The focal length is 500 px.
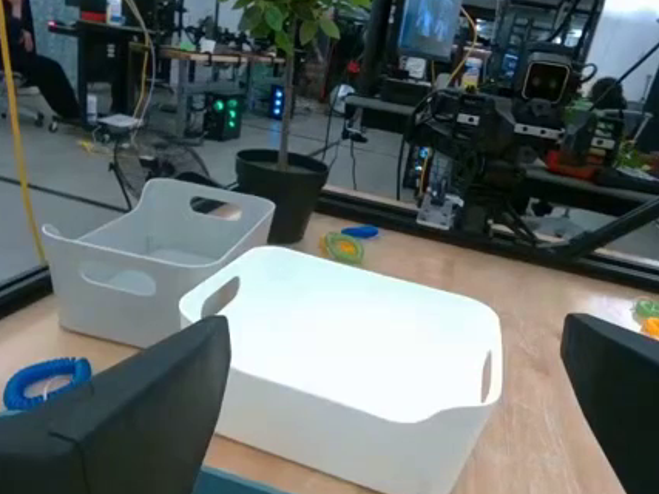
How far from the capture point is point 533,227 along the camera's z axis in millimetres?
760

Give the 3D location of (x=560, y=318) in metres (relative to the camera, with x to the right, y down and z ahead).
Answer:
(0.258, 0.080, 0.547)

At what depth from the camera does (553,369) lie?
446mm

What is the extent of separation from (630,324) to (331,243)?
1.199ft

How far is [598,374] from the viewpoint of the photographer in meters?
0.092

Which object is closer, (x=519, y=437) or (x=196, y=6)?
(x=519, y=437)

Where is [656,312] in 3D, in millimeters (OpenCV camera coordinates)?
(403, 81, 598)

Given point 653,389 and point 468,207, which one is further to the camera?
point 468,207

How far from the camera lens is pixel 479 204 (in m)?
0.728

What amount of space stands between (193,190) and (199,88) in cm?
360.4

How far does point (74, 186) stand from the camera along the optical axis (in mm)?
2976

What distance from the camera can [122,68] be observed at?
11.523ft

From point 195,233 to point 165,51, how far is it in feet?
10.756

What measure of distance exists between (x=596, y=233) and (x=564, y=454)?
44.6 centimetres

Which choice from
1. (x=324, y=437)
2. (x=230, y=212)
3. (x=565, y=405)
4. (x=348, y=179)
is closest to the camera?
(x=324, y=437)

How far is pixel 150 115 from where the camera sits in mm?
3640

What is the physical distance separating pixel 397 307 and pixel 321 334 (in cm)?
6.6

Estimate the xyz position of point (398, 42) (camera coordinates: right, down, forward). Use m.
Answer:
(0.148, -0.436, 1.056)

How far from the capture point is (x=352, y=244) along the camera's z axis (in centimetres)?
63.9

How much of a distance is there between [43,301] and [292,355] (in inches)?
8.27

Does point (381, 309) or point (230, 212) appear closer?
point (381, 309)

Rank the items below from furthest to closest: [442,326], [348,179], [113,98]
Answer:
1. [113,98]
2. [348,179]
3. [442,326]

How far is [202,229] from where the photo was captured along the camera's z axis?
0.526 metres
